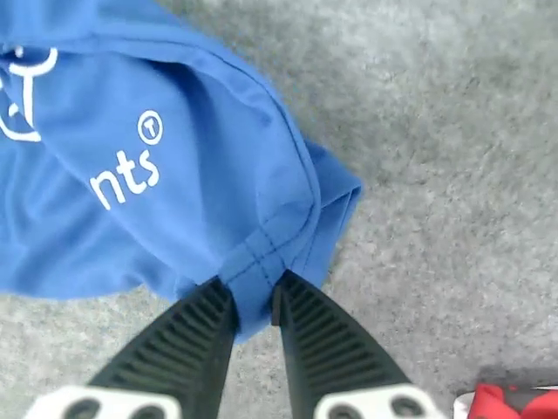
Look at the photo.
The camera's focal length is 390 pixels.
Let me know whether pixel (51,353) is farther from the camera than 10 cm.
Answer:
Yes.
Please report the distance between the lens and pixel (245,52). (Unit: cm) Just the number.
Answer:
16.6
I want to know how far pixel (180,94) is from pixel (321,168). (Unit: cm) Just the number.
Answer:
6.4
